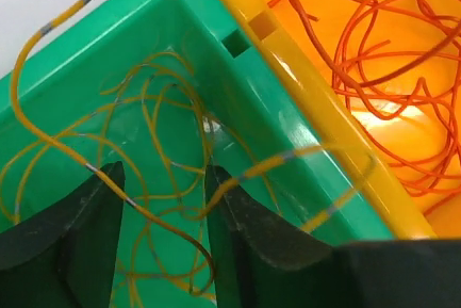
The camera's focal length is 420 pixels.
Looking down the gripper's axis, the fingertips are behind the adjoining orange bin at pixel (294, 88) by 0.7 centimetres.
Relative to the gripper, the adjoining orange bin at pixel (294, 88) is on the right.
